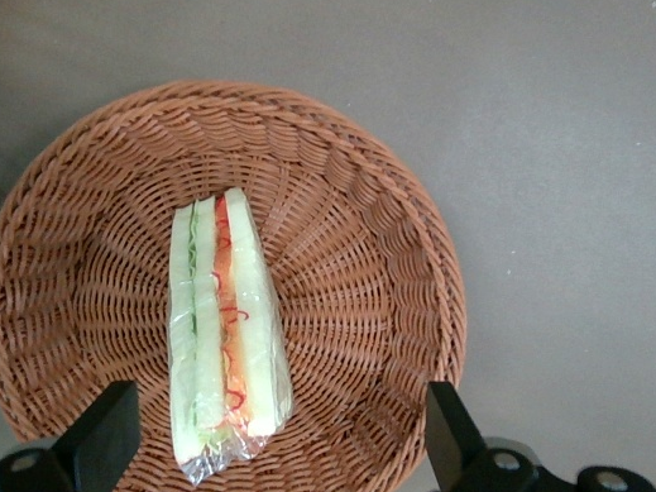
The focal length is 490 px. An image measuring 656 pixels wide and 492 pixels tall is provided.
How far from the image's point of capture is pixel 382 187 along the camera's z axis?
11.10 inches

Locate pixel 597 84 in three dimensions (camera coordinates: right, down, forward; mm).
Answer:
(178, -107, 321)

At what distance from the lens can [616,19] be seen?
315mm

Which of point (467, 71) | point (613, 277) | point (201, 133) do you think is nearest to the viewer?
point (201, 133)

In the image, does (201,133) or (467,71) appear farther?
(467,71)

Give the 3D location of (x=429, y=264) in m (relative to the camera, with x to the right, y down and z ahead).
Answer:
(0.059, 0.011, 0.286)

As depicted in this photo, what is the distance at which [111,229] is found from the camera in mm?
322

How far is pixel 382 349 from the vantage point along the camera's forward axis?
1.104 feet

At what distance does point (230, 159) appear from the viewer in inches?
12.38

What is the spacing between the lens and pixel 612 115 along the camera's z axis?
1.066 ft

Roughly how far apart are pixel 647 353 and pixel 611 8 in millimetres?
239

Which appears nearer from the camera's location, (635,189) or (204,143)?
(204,143)

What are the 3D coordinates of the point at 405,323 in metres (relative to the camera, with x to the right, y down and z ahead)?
(0.051, 0.051, 0.325)

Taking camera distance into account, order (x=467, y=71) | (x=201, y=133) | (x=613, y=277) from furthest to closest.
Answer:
(x=613, y=277) > (x=467, y=71) > (x=201, y=133)

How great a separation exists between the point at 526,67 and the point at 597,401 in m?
0.24

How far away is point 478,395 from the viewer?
359 millimetres

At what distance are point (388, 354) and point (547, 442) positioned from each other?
142mm

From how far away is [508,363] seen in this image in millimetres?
355

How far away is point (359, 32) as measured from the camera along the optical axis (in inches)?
12.39

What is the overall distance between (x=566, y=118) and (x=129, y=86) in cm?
29.2

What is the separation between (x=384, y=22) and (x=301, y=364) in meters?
0.23

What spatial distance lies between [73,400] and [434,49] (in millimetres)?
334
